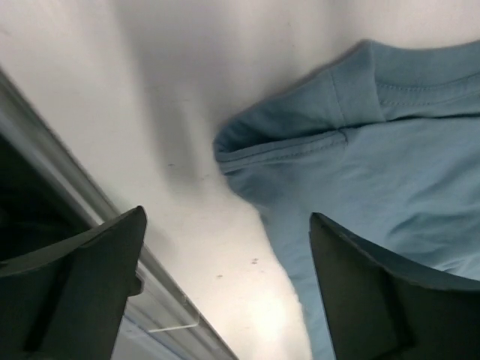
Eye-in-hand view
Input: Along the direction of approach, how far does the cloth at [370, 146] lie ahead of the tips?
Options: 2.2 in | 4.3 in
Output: 2.2 in
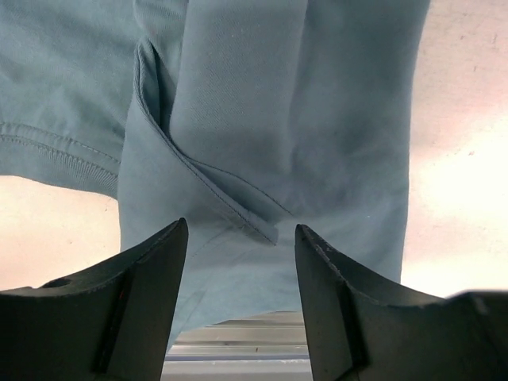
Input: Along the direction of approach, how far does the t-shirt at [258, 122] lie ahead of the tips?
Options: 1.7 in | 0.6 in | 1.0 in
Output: 1.0 in
